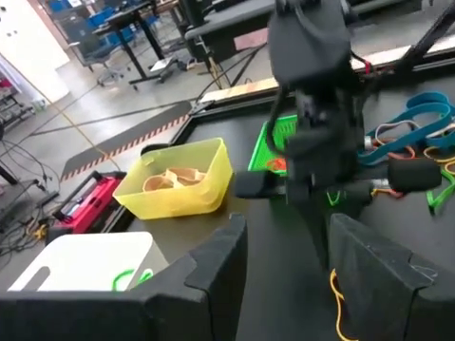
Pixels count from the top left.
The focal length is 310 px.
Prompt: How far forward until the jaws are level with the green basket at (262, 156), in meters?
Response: Around 0.384 m forward.

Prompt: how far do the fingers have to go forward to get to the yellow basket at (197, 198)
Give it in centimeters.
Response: That'd be 34.3 cm.

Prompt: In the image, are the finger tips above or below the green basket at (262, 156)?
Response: The finger tips appear below the green basket at (262, 156) in the image.

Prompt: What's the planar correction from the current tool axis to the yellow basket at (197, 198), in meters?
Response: Go 0.113 m left and 0.148 m down.

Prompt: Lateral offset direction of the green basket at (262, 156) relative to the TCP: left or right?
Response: Left!

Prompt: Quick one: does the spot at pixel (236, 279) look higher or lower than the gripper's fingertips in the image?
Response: In the image, the spot at pixel (236, 279) appears lower than the gripper's fingertips.

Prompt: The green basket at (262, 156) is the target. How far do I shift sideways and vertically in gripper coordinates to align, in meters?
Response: You'd move 0.011 m left and 0.091 m down.

